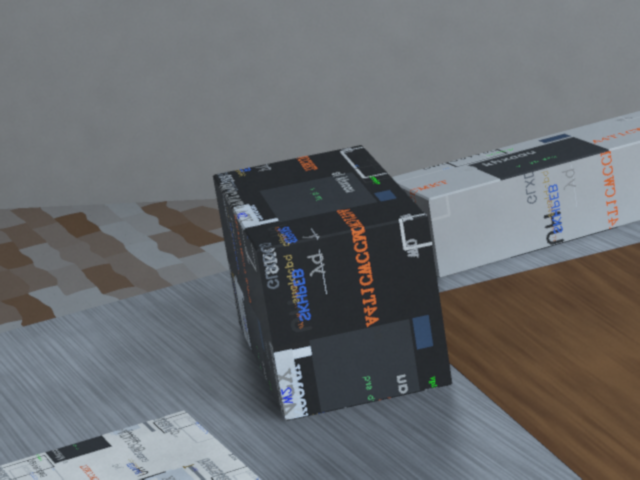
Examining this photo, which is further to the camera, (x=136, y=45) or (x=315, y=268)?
(x=136, y=45)

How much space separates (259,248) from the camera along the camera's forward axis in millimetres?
775

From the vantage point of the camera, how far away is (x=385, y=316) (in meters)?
0.791

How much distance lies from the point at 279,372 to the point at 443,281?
6.16 inches

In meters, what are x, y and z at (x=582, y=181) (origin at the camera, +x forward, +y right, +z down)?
(0.945, 0.121, -0.027)

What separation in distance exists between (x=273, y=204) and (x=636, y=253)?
18.5 centimetres

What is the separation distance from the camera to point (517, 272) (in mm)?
920

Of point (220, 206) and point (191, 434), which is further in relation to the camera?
point (220, 206)

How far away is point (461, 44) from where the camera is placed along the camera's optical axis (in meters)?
3.451

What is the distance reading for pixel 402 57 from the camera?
3495mm

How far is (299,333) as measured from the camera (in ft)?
2.579

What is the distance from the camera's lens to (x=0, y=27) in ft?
12.278

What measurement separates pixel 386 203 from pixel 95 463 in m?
0.152

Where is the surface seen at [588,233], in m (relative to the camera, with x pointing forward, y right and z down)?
(0.953, 0.125, -0.003)

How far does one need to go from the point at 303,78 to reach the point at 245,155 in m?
0.189

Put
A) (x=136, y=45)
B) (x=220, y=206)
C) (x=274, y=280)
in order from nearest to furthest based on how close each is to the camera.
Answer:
(x=274, y=280) → (x=220, y=206) → (x=136, y=45)

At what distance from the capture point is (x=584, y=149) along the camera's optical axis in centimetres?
95.3
